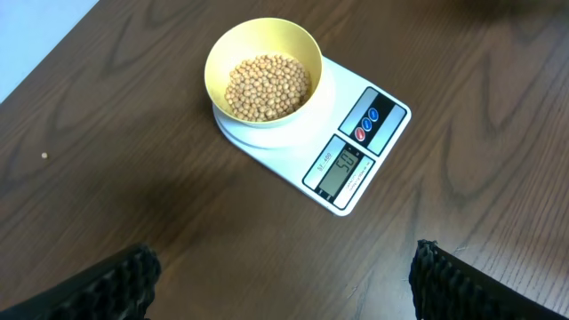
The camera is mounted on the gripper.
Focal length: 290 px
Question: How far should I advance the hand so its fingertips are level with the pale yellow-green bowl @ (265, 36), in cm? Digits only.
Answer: 27.4

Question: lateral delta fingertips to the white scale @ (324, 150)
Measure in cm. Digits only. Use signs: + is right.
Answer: 4.2

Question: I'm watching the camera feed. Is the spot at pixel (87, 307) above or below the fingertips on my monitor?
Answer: below

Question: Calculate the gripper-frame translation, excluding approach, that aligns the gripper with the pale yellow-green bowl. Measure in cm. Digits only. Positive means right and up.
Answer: -2.4, 5.6

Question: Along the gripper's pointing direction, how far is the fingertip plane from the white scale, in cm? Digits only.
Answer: 22.1

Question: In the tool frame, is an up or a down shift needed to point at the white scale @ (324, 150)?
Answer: down

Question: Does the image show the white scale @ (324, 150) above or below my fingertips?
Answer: above

